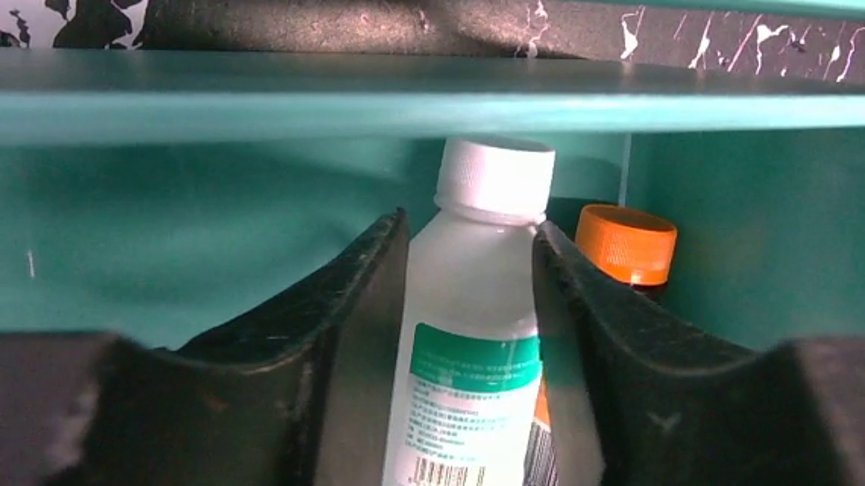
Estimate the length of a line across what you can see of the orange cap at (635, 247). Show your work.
True span ~ 2.7 cm
Opposite edges: (577, 234), (672, 256)
Span in pixels = sqrt((672 - 577)**2 + (256 - 234)**2) = 98 px
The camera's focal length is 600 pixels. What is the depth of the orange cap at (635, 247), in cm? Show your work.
Depth = focal length * true span / span in pixels = 600 * 2.7 / 98 = 16.5 cm
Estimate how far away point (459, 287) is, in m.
0.14
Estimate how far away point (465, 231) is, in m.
0.14
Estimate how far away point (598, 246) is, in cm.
16.7
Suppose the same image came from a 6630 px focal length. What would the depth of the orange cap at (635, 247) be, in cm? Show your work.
Depth = focal length * true span / span in pixels = 6630 * 2.7 / 98 = 182.7 cm
